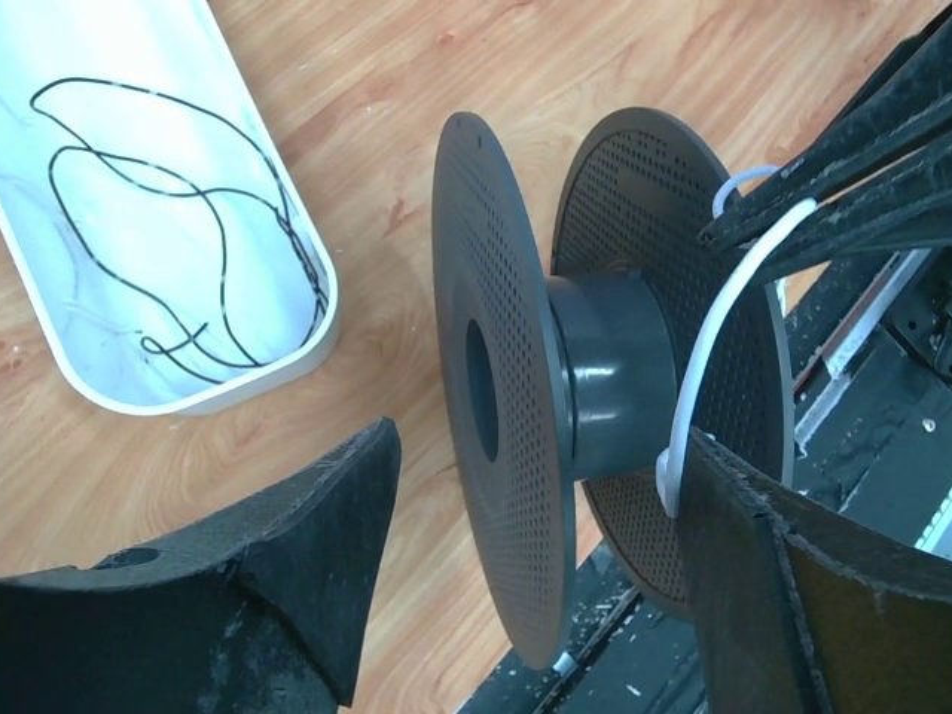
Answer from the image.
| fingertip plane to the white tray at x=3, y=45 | 228 mm |
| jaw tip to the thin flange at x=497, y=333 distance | 43 mm |
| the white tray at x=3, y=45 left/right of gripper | left |
